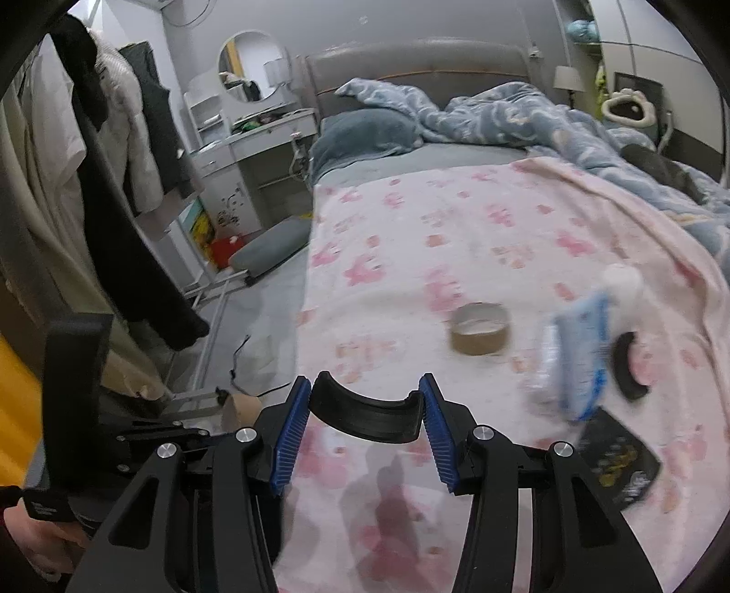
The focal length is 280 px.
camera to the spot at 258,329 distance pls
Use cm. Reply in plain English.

The spot at 258,329 lies at roughly 99.4 centimeters from the camera.

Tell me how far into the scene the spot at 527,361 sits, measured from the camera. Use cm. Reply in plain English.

The camera sees the spot at 527,361 at a depth of 18.3 centimeters.

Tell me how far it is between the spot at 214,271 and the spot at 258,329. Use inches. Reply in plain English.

The Euclidean distance from the spot at 214,271 to the spot at 258,329 measures 25.6 inches.

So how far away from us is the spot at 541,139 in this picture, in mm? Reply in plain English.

The camera sees the spot at 541,139 at a depth of 519 millimeters.

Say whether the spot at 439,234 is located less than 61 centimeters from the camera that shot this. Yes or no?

Yes.

